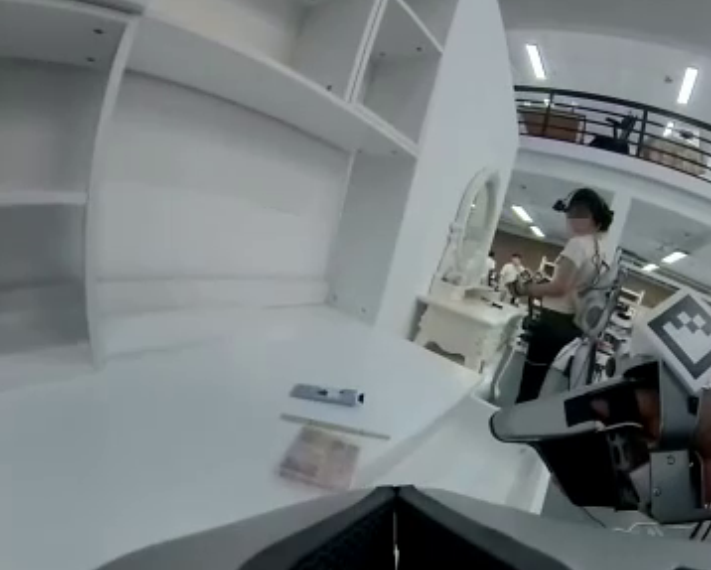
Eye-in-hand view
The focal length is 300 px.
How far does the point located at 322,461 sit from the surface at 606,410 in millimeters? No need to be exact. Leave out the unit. 300
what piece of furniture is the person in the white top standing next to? they're standing next to a white vanity table with a mirror.
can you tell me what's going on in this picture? a robot's gripper is over a white desk with shelves and a few small flat items on it, while a person in a white top and a headset stands by a white vanity in a big indoor space.
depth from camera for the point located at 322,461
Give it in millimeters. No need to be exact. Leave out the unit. 318
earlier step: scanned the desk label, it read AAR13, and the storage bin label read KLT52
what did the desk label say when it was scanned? the desk label said AAR13.
